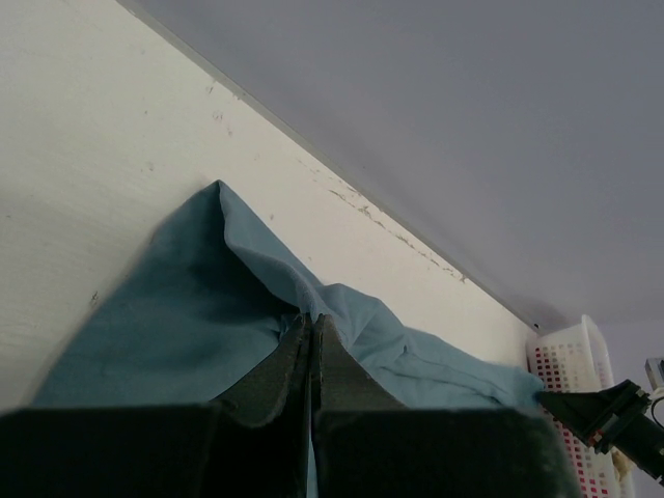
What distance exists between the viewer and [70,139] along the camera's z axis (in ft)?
0.609

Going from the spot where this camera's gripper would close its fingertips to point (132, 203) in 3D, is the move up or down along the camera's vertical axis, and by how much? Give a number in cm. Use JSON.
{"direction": "up", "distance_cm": 4.9}

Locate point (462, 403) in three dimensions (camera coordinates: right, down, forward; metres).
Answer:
(0.136, 0.167, 0.445)

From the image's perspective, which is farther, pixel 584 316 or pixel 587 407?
pixel 584 316

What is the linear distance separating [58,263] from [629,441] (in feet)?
2.084

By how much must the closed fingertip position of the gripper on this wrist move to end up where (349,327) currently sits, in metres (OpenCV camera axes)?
(0.016, 0.031, 0.152)

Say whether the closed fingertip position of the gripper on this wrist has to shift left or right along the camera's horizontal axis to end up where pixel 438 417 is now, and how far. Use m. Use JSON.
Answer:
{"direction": "right", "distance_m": 0.016}

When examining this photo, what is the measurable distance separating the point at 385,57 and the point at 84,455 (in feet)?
0.948

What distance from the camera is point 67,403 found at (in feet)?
0.536

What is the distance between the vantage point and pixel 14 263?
16.0 centimetres

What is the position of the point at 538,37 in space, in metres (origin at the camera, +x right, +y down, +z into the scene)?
(0.127, -0.136, 0.253)

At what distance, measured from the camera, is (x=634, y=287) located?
2.111ft

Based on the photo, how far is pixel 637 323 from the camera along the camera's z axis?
82.2 centimetres

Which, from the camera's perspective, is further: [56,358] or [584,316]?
[584,316]

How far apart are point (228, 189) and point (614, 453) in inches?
32.78

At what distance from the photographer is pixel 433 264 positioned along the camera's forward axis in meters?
0.482

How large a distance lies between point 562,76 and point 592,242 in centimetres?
30.0

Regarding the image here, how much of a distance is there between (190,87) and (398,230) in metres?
0.252

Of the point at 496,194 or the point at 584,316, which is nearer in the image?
the point at 496,194

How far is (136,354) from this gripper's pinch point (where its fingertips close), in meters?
0.098

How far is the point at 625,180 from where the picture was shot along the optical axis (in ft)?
1.256

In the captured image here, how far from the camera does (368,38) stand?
0.858 feet

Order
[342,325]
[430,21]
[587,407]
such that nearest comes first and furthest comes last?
[430,21], [342,325], [587,407]

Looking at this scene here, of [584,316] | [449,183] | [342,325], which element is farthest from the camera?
[584,316]

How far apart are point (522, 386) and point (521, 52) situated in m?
0.475

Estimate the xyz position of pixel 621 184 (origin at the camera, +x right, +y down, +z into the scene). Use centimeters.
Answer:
(27.5, -6.6, 38.8)

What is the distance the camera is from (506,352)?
637 mm
